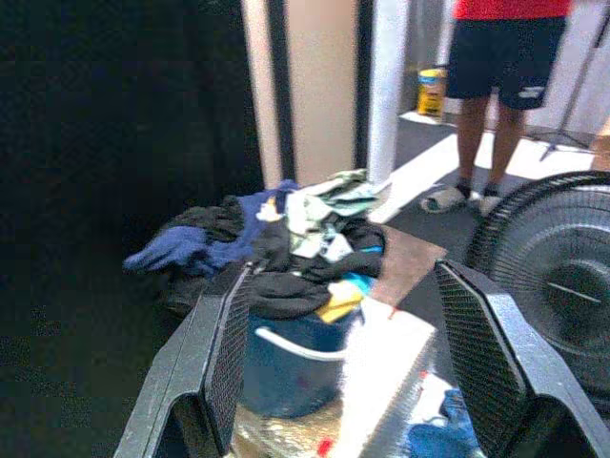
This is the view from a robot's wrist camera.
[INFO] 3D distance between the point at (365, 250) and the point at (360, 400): 0.296 meters
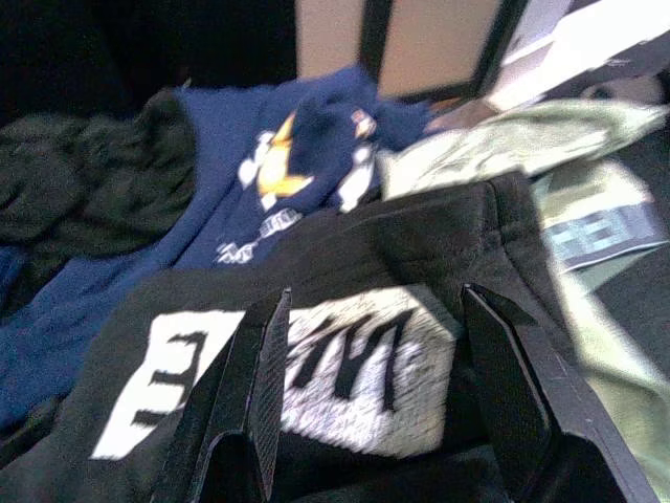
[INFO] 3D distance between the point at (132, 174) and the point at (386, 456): 0.198 meters
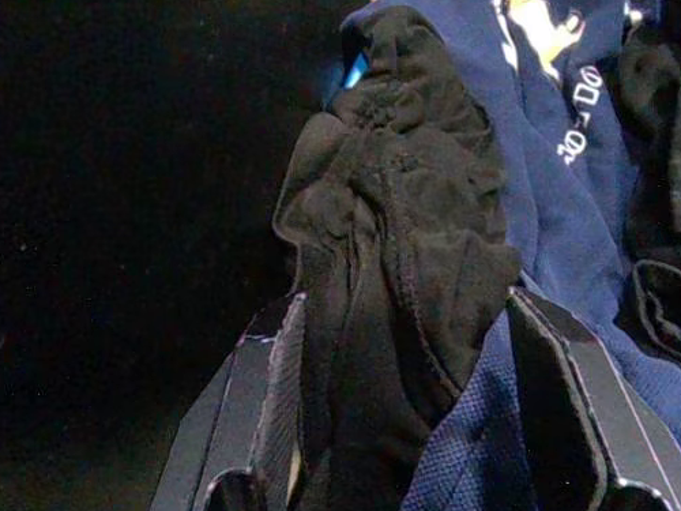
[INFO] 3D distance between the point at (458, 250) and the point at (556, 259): 0.086 meters
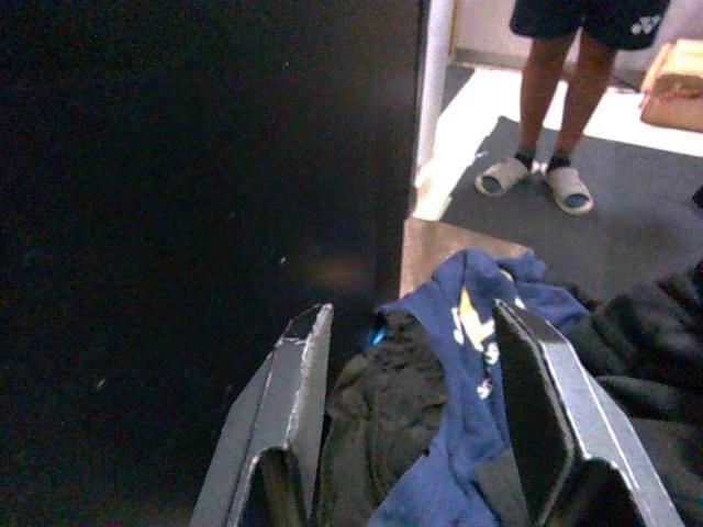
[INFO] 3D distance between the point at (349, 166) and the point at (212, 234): 0.126 meters
